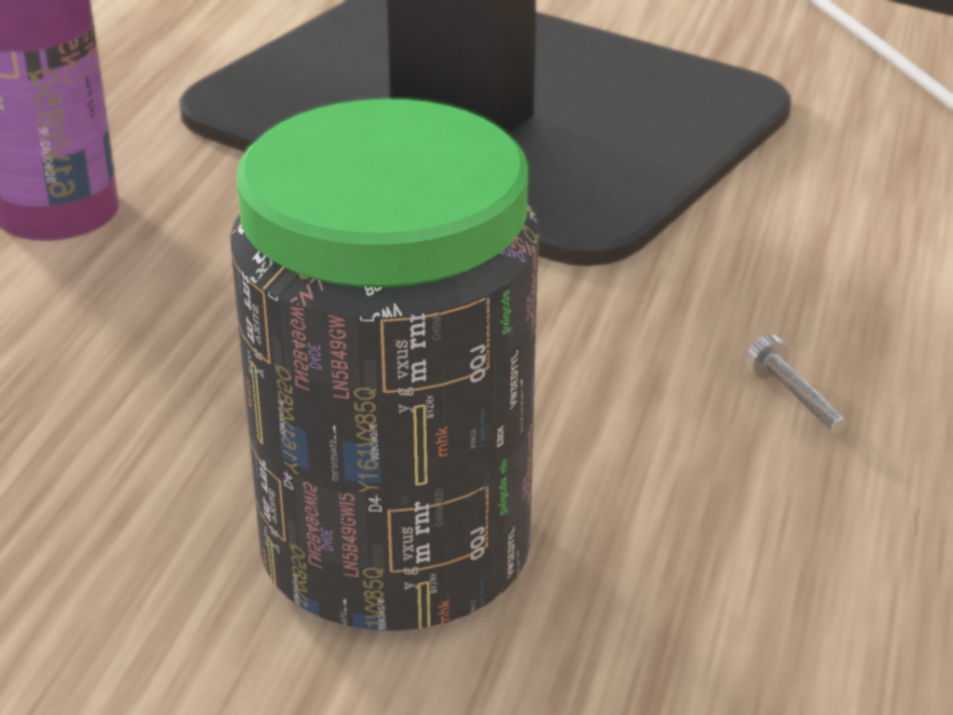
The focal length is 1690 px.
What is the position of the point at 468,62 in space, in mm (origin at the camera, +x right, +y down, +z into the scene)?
(-3, -116, 665)

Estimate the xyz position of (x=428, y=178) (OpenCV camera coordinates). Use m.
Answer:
(-0.012, -0.043, 0.409)

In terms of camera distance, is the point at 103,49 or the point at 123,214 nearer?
the point at 123,214

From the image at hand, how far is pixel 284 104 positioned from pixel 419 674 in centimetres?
32.0

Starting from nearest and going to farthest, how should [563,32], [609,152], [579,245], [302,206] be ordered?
1. [302,206]
2. [579,245]
3. [609,152]
4. [563,32]

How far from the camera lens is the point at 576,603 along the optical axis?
0.47 m

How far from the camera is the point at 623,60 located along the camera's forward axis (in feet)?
2.41

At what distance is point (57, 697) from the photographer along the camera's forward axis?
1.452 feet

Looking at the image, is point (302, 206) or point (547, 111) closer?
point (302, 206)

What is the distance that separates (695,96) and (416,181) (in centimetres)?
32.4

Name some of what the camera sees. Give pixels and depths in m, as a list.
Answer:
- bolt (774, 363): 0.551 m

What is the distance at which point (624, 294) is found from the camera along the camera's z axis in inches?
23.65

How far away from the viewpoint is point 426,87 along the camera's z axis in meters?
0.68

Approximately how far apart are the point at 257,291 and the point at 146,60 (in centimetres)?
37.9

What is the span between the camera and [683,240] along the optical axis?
631 mm

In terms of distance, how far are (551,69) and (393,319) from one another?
354mm

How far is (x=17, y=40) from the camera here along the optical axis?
1.913 ft

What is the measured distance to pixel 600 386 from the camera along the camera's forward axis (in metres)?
0.56
